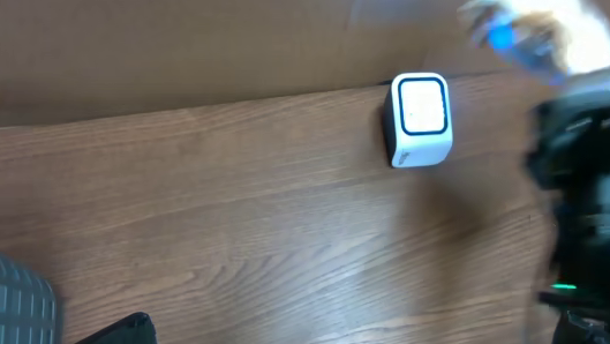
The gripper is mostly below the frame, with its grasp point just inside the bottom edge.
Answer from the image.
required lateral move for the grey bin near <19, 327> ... left
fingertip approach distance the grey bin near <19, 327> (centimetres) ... 19.5
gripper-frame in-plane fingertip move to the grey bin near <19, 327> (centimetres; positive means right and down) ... (-31.8, 19.3)
